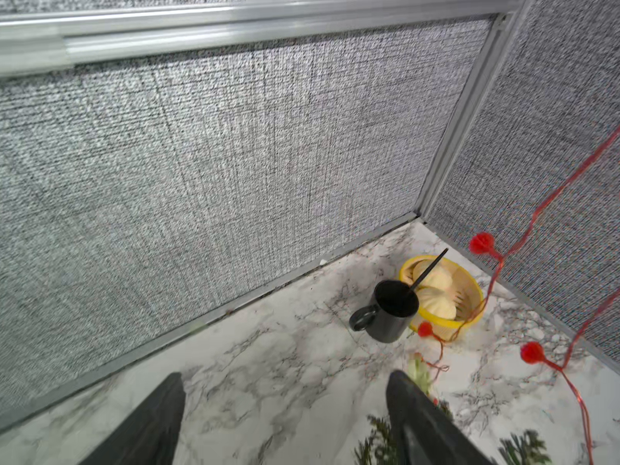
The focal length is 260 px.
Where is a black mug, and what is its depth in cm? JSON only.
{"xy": [384, 318], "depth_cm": 46.6}
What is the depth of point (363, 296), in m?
0.584
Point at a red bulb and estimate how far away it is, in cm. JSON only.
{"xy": [531, 351], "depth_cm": 50.9}
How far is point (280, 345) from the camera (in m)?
0.510
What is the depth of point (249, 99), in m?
0.367
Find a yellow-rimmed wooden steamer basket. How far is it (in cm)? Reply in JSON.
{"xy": [464, 291], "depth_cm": 55.6}
